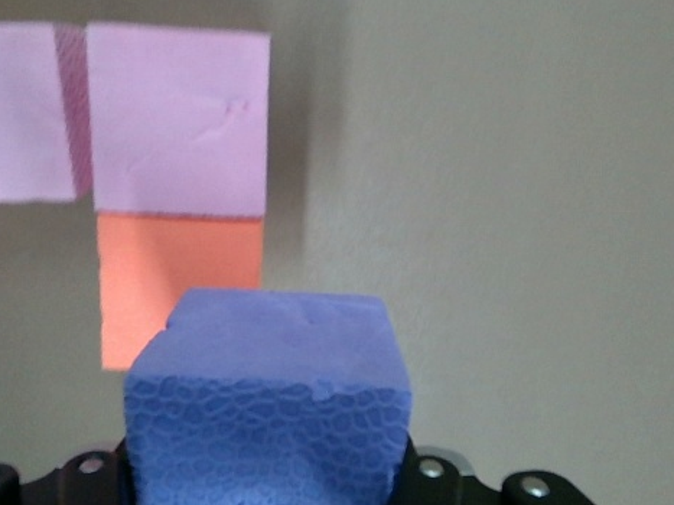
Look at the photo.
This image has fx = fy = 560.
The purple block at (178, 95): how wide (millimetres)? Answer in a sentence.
A gripper closing on the purple block at (178, 95) needs an opening of about 59mm.

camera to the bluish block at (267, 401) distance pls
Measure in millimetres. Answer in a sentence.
From the lens, the bluish block at (267, 401) is about 113mm away.

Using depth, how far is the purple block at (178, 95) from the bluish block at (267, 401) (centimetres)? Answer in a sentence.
A string stretched from the purple block at (178, 95) to the bluish block at (267, 401) would measure 11.5cm.

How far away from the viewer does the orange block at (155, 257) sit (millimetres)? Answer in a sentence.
The range from the camera to the orange block at (155, 257) is 203mm.

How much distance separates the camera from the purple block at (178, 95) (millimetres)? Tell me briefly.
The depth of the purple block at (178, 95) is 188mm.

